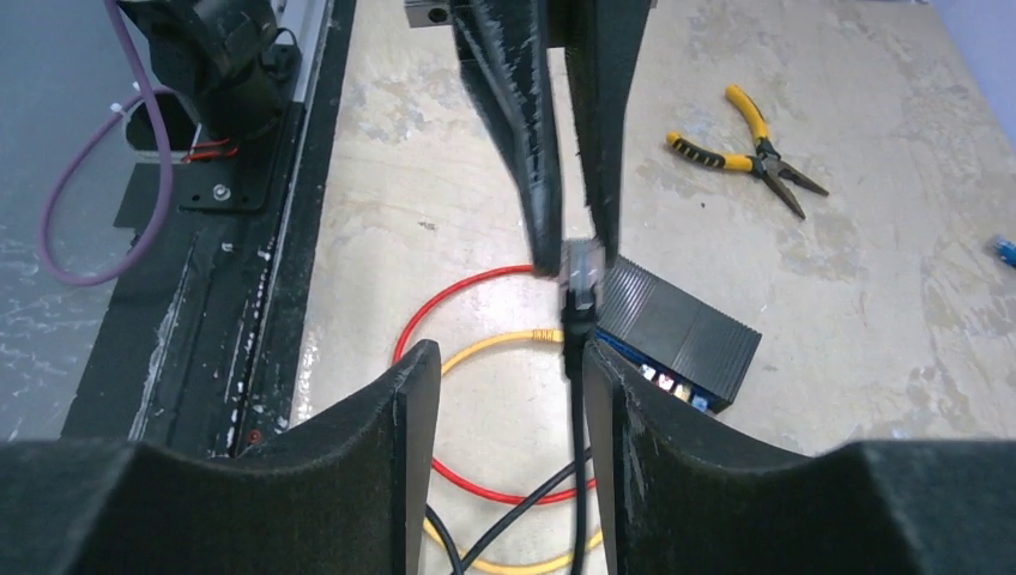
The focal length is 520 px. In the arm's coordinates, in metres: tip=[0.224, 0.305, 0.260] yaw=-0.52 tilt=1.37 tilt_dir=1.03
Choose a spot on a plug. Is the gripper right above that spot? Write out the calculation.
Plug: at (584, 271)
Spot straight below the gripper: (483, 521)
Error right in the image ≈ 0.018 m
Error up in the image ≈ 0.024 m
Image right, in the arm's axes = (cos(yaw), sin(yaw)) = (cos(-0.52), sin(-0.52)) = (0.868, -0.497)
Image up, in the arm's axes = (-sin(yaw), cos(yaw)) = (0.497, 0.868)
Move = error right × image right + error up × image up = 0.018 × (0.868, -0.497) + 0.024 × (0.497, 0.868) = (0.028, 0.012) m
Target = tip + move = (0.224, 0.305) + (0.028, 0.012) = (0.252, 0.317) m
Distance to move = √(0.028² + 0.012²) = 0.030 m
Lined up (within 0.02 m)? 0.030 ≥ 0.02, so no
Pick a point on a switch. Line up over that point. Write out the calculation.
Switch: at (678, 325)
Spot straight below the gripper: (483, 521)
Error right in the image ≈ 0.143 m
Error up in the image ≈ 0.134 m
Image right, in the arm's axes = (cos(yaw), sin(yaw)) = (cos(-0.52), sin(-0.52)) = (0.868, -0.497)
Image up, in the arm's axes = (-sin(yaw), cos(yaw)) = (0.497, 0.868)
Move = error right × image right + error up × image up = 0.143 × (0.868, -0.497) + 0.134 × (0.497, 0.868) = (0.191, 0.045) m
Target = tip + move = (0.224, 0.305) + (0.191, 0.045) = (0.415, 0.350) m
Distance to move = √(0.191² + 0.045²) = 0.196 m
Lined up before moving (within 0.02 m)? 0.196 ≥ 0.02, so no
